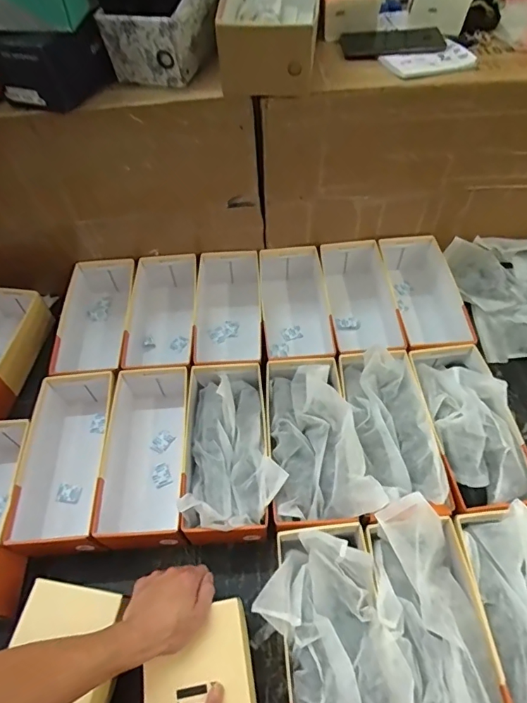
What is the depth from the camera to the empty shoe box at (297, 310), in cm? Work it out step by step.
Opposite edges: (288, 247), (301, 357)
Physical size across the line of sight ≈ 22.5 cm
Size in pixels = √((301 - 288)² + (357 - 247)²) = 111 px
Focal length ≈ 450 px
Depth = focal length · physical size / size in pixels = 450 · 22.5 / 111 = 91.2 cm
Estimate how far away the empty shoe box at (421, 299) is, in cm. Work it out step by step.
Opposite edges: (410, 236), (444, 345)
Physical size across the line of sight ≈ 22.9 cm
Size in pixels = √((444 - 410)² + (345 - 236)²) = 114 px
Depth = focal length · physical size / size in pixels = 450 · 22.9 / 114 = 90.4 cm
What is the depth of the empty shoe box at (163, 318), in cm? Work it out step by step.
Opposite edges: (164, 256), (155, 367)
Physical size across the line of sight ≈ 22.7 cm
Size in pixels = √((164 - 155)² + (367 - 256)²) = 111 px
Depth = focal length · physical size / size in pixels = 450 · 22.7 / 111 = 92.0 cm
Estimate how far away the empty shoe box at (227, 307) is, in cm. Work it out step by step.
Opposite edges: (227, 252), (227, 362)
Physical size across the line of sight ≈ 22.8 cm
Size in pixels = 362 - 252 = 110 px
Depth = focal length · physical size / size in pixels = 450 · 22.8 / 110 = 93.3 cm
